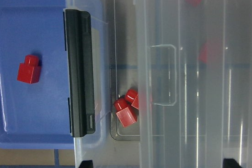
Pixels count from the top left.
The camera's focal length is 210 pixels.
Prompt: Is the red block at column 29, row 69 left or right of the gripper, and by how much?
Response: 24.8 cm left.

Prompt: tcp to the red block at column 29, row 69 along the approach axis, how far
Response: 29.3 cm.

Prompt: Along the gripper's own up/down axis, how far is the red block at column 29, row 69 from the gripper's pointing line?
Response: 6.4 cm up.

